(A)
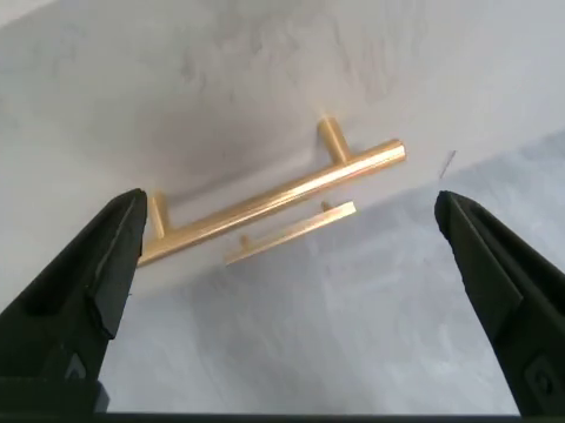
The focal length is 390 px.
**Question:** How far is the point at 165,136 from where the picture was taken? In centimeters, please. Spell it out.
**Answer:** Twenty-two centimetres

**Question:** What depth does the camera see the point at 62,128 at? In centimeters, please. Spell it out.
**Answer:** Eighteen centimetres

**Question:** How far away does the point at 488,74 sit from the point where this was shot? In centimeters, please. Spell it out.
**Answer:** Twenty-nine centimetres

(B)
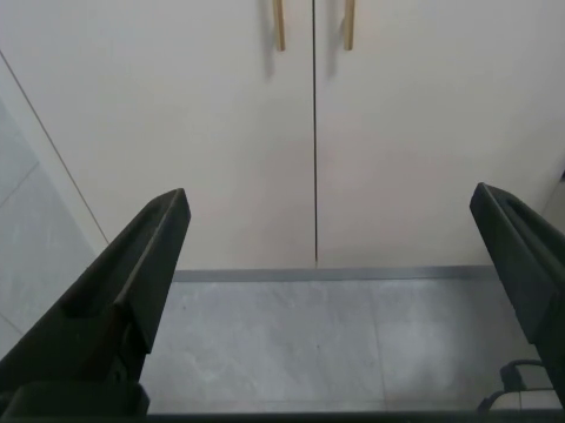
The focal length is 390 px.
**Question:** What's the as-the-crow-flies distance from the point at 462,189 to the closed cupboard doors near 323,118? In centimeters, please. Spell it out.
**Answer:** Twenty-eight centimetres

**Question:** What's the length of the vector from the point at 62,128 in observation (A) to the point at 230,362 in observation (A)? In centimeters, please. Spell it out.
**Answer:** Fifty-four centimetres

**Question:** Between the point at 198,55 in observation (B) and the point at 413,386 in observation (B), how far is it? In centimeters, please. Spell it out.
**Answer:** Seventy-one centimetres

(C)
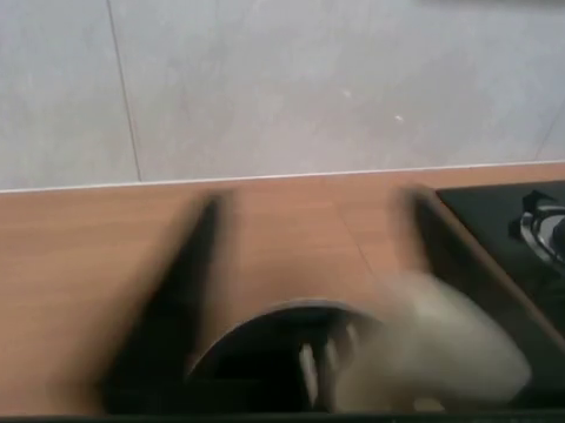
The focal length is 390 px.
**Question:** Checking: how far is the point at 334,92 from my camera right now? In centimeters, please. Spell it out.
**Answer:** Sixty-one centimetres

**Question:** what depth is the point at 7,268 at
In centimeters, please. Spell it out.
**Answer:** Forty-five centimetres

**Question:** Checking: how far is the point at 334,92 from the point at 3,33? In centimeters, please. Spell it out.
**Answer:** Forty-five centimetres

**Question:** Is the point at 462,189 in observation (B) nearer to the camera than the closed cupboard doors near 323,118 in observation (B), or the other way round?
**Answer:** The closed cupboard doors near 323,118 in observation (B)

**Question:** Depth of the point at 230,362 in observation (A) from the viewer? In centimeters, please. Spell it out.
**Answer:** Sixty-four centimetres

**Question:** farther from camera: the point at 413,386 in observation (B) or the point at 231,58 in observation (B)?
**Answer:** The point at 413,386 in observation (B)

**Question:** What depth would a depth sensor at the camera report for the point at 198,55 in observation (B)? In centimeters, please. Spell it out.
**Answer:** Fifty centimetres

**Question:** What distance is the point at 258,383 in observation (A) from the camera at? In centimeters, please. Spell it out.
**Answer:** Sixty-two centimetres

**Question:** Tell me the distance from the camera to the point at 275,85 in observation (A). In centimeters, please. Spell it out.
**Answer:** Twenty-two centimetres

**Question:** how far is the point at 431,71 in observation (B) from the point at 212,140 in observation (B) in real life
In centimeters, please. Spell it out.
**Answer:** Thirty-three centimetres

